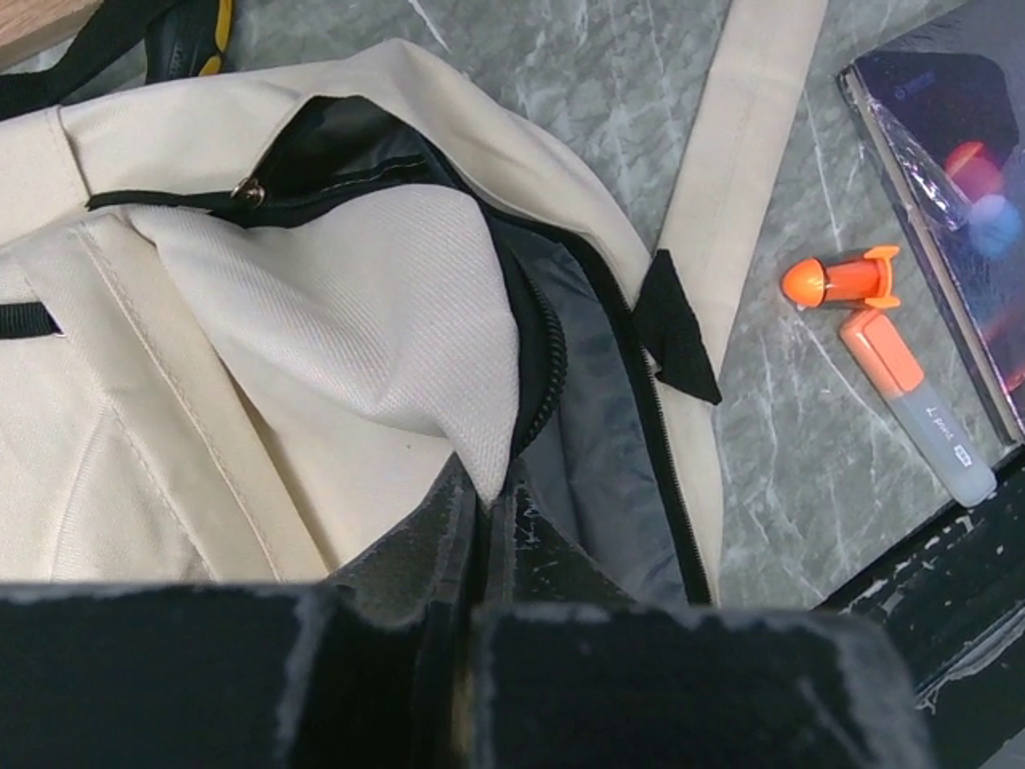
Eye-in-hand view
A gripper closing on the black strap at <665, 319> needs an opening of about 2.4 cm.
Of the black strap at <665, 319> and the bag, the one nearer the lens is the bag.
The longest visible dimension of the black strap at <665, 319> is 5.7 cm.
